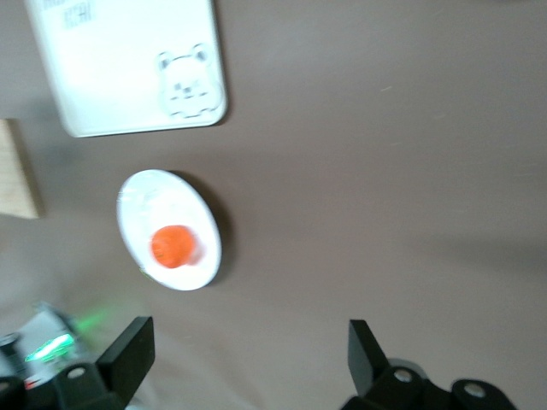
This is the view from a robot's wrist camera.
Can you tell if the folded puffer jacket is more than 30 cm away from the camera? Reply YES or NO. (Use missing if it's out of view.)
missing
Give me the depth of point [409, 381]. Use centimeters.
10.0
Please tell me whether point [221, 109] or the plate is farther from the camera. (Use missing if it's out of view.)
plate
